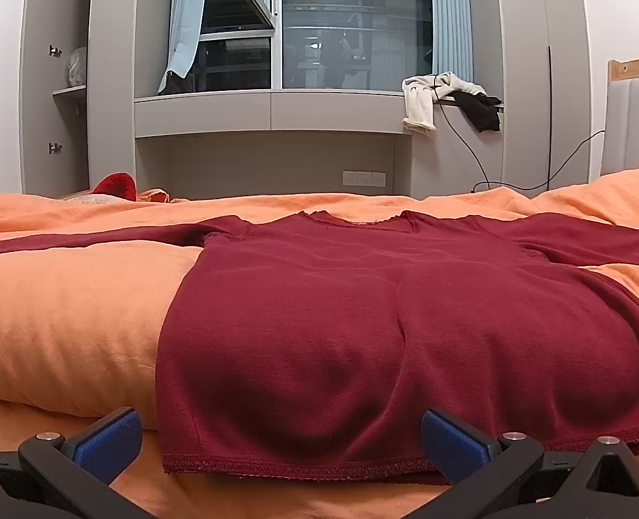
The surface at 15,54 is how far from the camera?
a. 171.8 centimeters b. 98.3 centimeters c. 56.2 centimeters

a

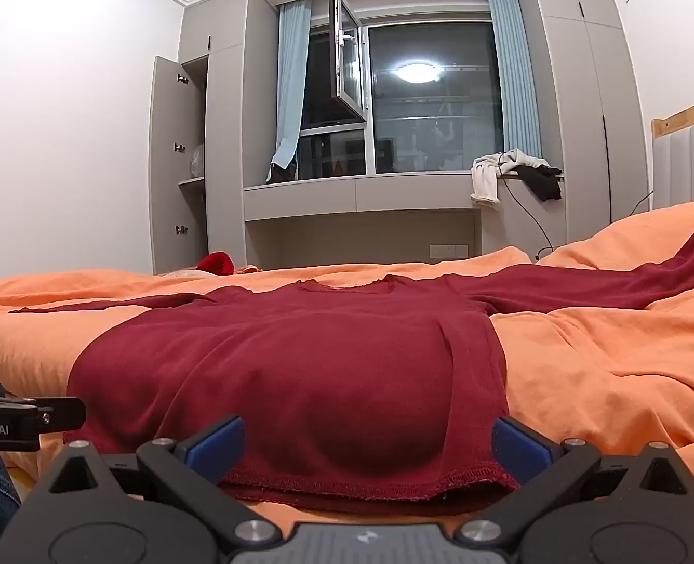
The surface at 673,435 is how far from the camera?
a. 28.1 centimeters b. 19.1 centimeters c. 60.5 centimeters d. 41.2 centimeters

b

